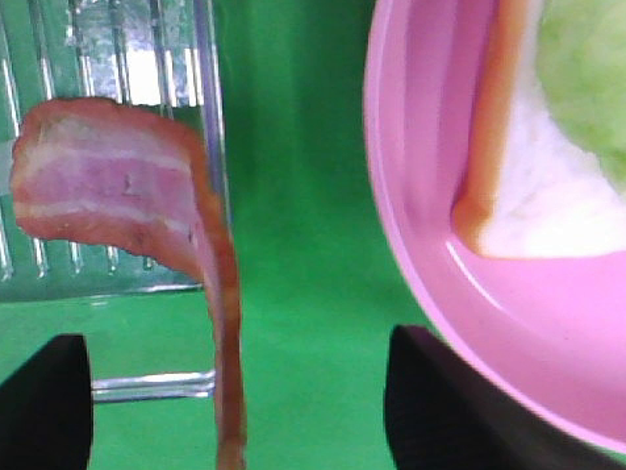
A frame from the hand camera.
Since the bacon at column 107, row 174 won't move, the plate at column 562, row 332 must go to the left in the image to meet it.
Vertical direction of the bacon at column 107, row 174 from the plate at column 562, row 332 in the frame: up
